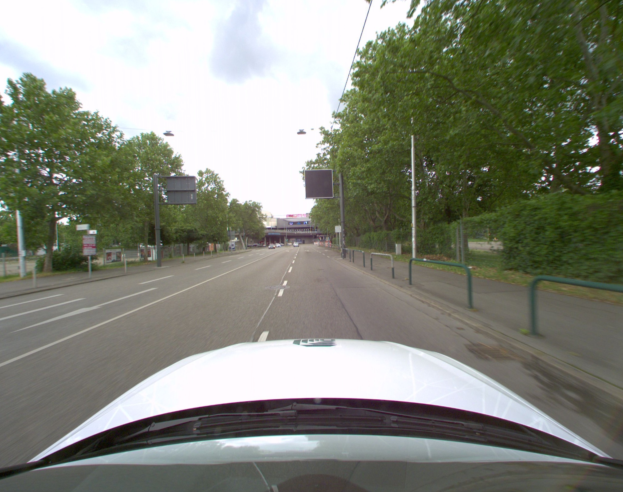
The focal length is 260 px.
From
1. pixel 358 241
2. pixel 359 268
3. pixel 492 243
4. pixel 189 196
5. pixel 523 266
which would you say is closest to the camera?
pixel 523 266

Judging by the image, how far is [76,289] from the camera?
36.5 ft

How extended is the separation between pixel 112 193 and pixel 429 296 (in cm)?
1821

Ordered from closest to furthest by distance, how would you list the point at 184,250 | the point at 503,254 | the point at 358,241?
the point at 503,254, the point at 184,250, the point at 358,241

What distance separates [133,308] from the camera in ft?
21.7

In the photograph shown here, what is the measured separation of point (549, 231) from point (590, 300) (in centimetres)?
298

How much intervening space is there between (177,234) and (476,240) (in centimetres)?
3419

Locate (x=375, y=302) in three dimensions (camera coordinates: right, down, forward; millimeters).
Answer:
(1635, 1425, 6713)

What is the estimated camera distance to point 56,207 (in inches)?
560

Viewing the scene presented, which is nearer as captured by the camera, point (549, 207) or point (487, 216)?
point (549, 207)

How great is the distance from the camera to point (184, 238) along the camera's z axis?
119 ft

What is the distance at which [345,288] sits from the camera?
8.52 metres

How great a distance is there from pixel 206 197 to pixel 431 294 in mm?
40889

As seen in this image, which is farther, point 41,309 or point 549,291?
point 41,309

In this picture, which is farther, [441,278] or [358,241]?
[358,241]

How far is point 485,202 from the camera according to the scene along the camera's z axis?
95.6 ft

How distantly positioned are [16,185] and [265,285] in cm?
1573

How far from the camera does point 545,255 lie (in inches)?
308

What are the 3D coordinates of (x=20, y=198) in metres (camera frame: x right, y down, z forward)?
(-15.01, -2.43, 13.22)

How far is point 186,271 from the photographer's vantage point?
17019mm

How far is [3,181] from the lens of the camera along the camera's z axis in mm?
13484

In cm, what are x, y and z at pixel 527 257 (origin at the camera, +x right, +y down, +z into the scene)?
(689, 36, 834)

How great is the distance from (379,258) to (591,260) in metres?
13.1
